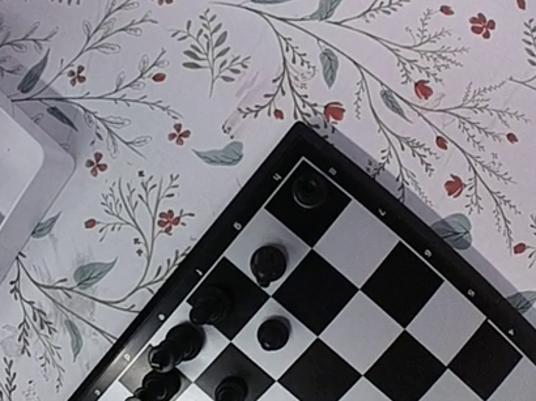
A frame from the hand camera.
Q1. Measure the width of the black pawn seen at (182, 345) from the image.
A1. approximately 16 millimeters

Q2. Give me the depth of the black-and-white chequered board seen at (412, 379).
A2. approximately 201 millimeters

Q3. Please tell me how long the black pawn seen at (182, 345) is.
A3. approximately 30 millimeters

